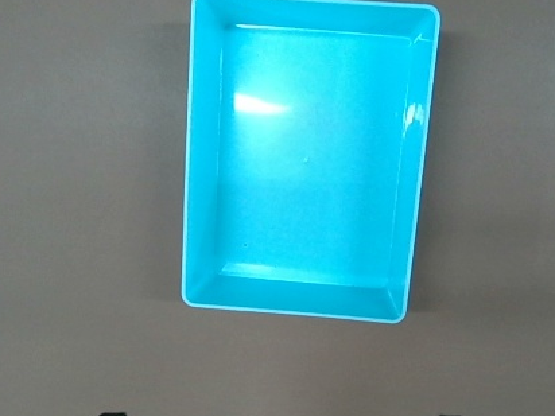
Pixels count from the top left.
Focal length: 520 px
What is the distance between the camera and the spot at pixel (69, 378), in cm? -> 70.3 centimeters
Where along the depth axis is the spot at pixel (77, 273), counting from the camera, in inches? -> 26.9 inches
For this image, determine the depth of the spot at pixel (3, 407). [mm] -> 717 millimeters
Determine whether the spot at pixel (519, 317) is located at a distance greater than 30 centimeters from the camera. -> yes
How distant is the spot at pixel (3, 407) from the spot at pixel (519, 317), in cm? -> 69.8 centimeters
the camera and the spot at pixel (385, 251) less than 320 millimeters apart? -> no
